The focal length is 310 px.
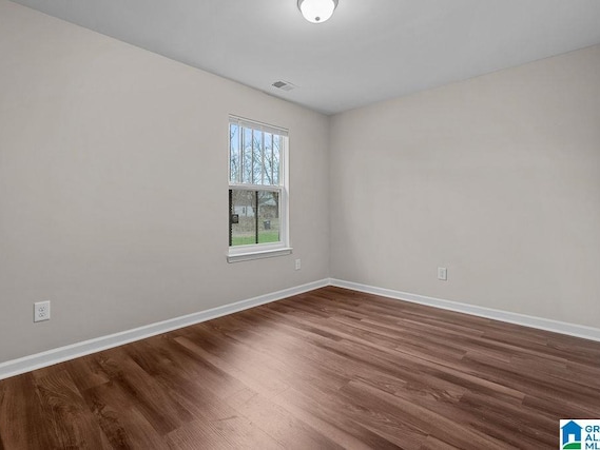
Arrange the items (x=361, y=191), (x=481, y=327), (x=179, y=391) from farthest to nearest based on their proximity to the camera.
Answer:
(x=361, y=191) > (x=481, y=327) > (x=179, y=391)

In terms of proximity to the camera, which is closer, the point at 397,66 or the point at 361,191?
the point at 397,66

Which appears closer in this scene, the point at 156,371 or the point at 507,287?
the point at 156,371

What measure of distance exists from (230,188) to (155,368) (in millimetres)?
1863

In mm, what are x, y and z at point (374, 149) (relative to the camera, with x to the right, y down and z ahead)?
(952, -966, 3927)

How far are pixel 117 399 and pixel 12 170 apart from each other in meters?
1.61

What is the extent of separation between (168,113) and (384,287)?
3.07m

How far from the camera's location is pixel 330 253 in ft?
14.7

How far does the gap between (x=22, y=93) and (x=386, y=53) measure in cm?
272

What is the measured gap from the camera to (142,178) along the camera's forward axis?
2626 mm

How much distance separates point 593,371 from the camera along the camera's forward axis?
2014 millimetres

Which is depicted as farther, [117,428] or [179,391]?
[179,391]

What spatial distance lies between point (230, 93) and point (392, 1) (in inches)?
71.2

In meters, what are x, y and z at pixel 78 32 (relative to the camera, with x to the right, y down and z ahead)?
(-1.63, -1.42, 2.28)

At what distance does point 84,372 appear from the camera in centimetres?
204

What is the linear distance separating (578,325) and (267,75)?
3.61m

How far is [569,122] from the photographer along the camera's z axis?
2610 mm

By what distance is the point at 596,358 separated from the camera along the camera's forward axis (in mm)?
2191

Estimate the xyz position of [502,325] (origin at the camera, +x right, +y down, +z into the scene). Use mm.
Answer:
(1881, 932, 2860)

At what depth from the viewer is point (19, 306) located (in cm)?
206

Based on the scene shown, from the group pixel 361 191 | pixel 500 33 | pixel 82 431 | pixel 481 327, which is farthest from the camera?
pixel 361 191

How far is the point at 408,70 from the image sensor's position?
298 centimetres

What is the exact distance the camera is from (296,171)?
398cm
